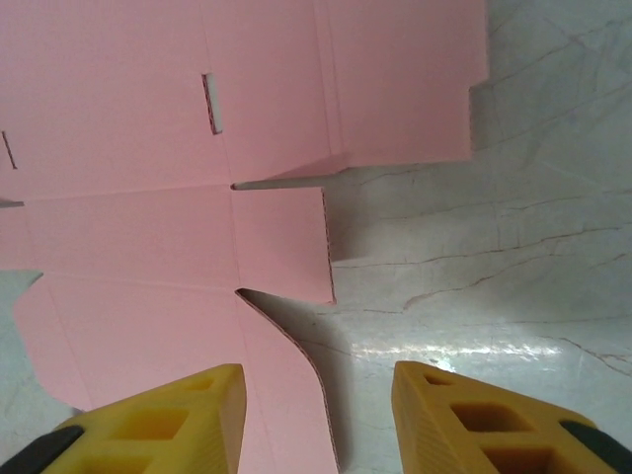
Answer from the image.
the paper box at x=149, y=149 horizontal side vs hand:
left
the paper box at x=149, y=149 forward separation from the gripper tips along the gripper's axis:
8.6 centimetres
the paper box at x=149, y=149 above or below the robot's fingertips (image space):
above
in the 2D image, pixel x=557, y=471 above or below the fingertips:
below
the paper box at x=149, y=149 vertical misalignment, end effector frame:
3.6 centimetres up
